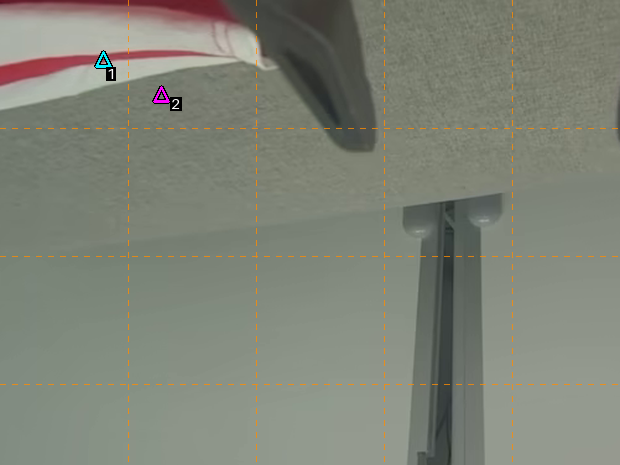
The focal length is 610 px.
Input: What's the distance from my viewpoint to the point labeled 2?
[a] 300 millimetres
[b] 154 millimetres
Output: [a]
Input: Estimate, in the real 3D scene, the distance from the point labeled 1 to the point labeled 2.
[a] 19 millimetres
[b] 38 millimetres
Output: [b]
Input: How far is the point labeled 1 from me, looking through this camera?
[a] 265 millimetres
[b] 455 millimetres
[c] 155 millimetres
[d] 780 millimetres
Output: [a]
